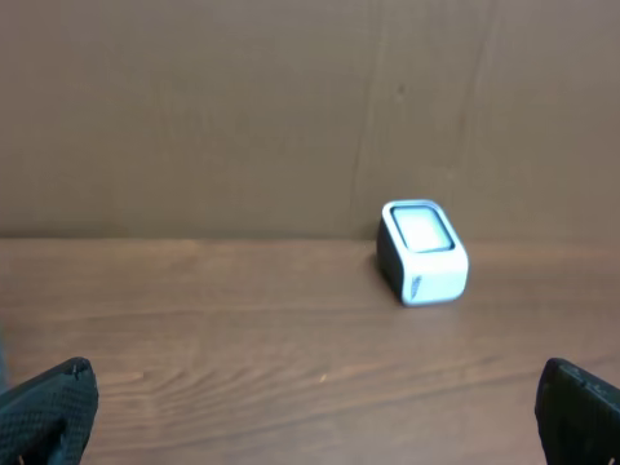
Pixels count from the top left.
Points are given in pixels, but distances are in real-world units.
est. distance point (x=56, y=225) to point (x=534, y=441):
65 cm
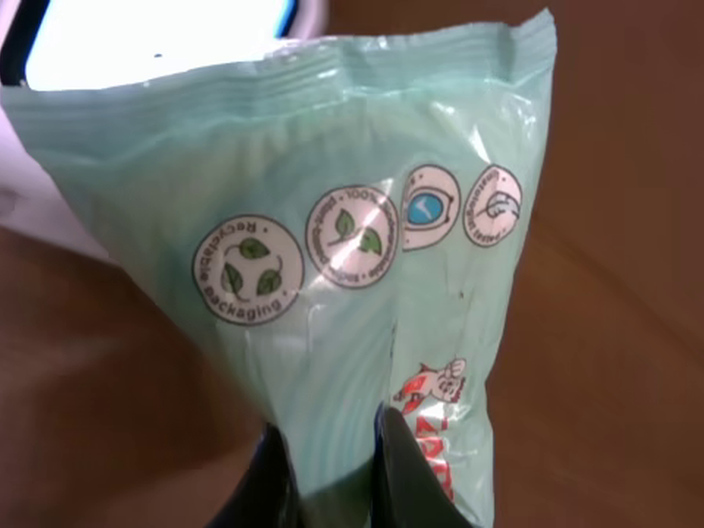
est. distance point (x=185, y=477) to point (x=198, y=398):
3 cm
